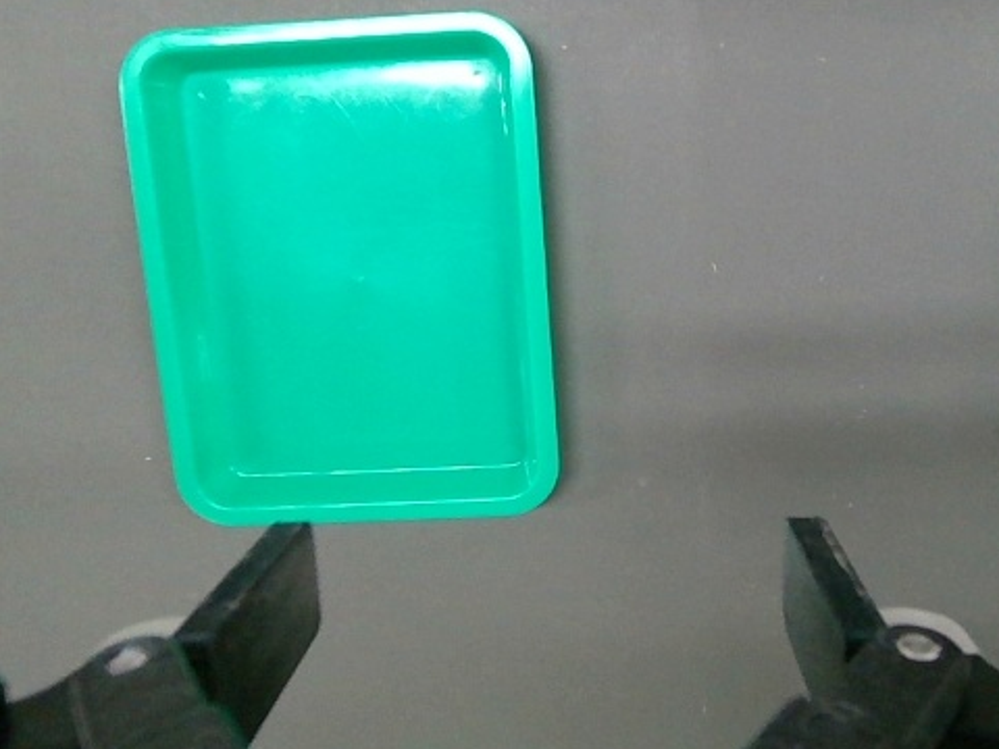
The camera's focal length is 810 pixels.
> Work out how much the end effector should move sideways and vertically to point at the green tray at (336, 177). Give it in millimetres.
left 171 / up 90
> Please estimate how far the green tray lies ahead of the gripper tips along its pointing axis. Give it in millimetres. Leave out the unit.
388
